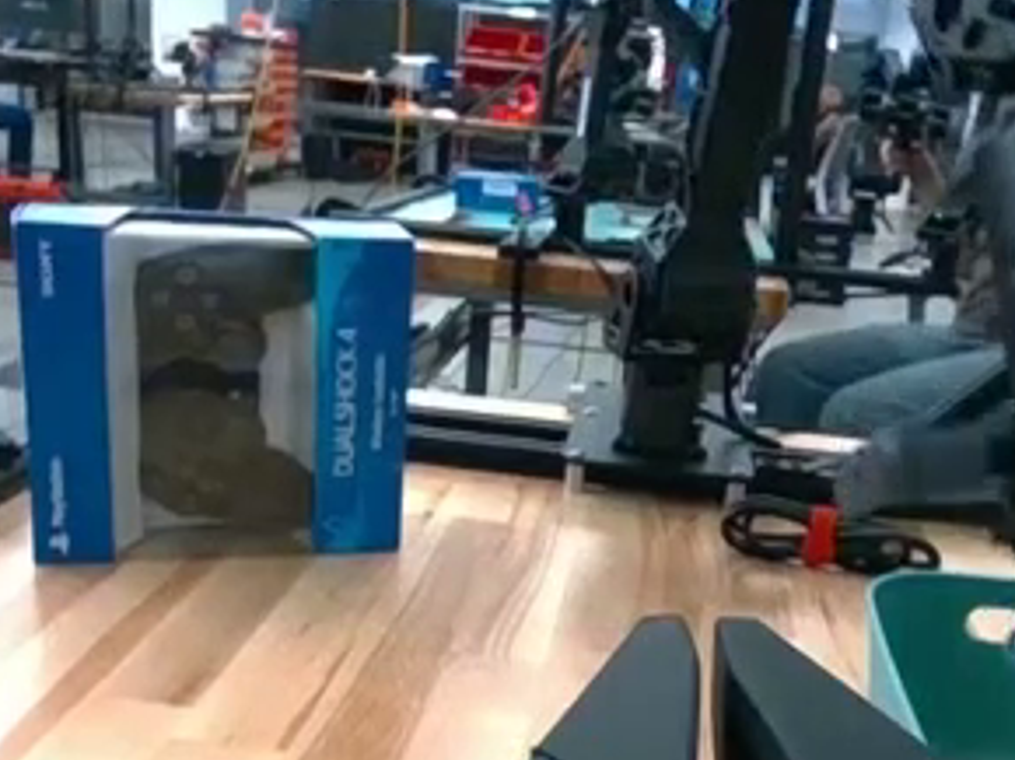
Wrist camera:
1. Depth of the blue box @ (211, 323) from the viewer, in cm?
Close to 55.0cm.
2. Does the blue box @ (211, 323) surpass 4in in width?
yep
